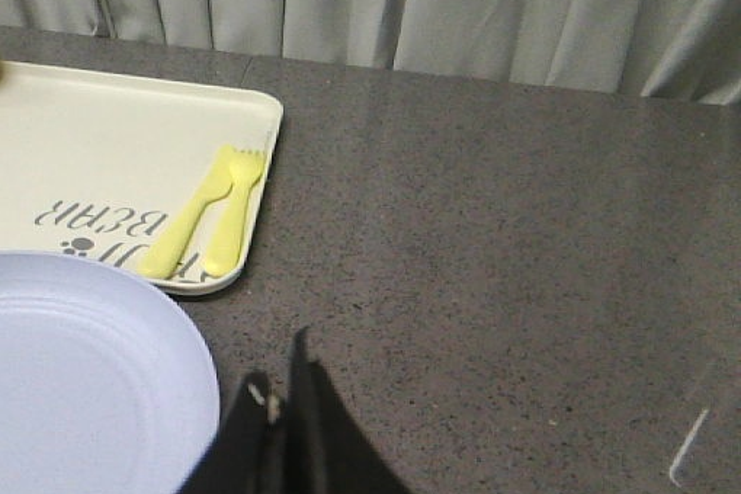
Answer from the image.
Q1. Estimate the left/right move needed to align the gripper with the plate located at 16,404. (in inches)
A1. Left by 5.2 inches

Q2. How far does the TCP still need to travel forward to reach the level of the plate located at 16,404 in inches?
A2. 8.1 inches

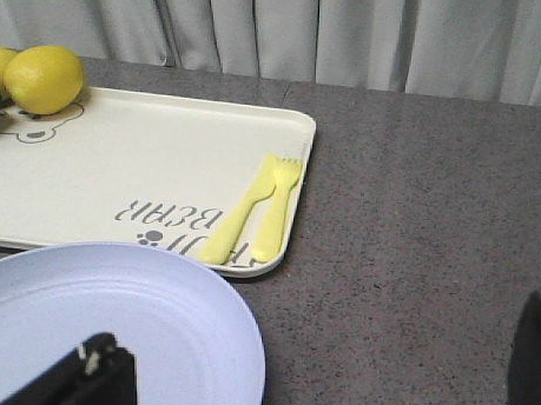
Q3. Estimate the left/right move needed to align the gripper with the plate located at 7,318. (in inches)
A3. Left by 7.8 inches

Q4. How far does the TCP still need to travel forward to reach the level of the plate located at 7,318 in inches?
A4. 9.2 inches

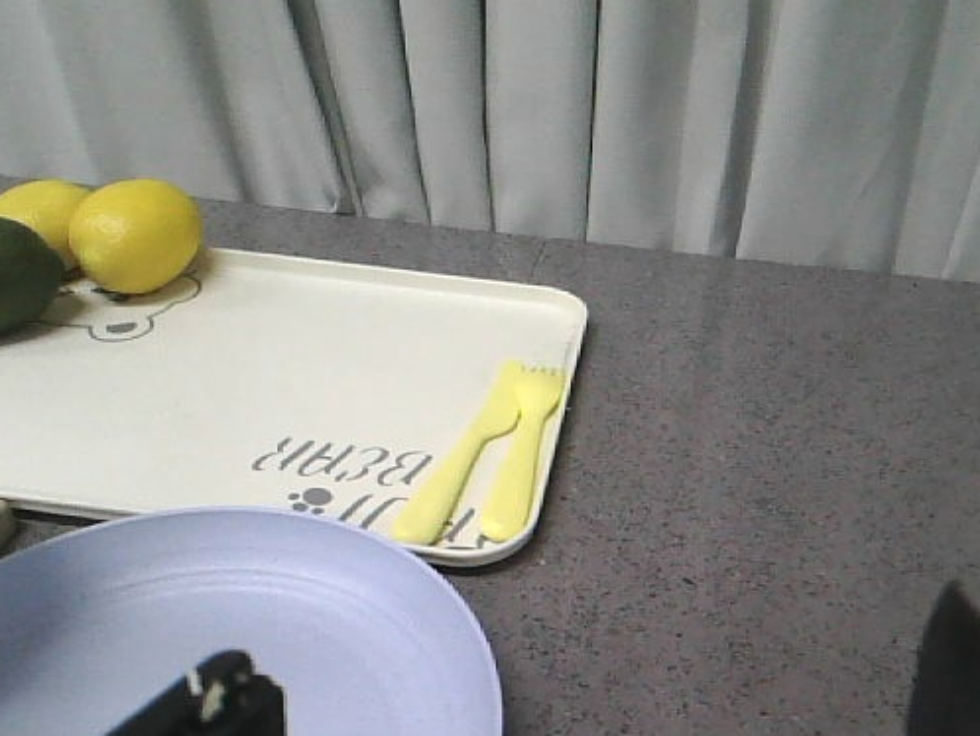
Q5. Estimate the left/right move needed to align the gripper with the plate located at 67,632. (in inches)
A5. Left by 8.0 inches

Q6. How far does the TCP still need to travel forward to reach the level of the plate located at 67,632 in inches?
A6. 9.3 inches

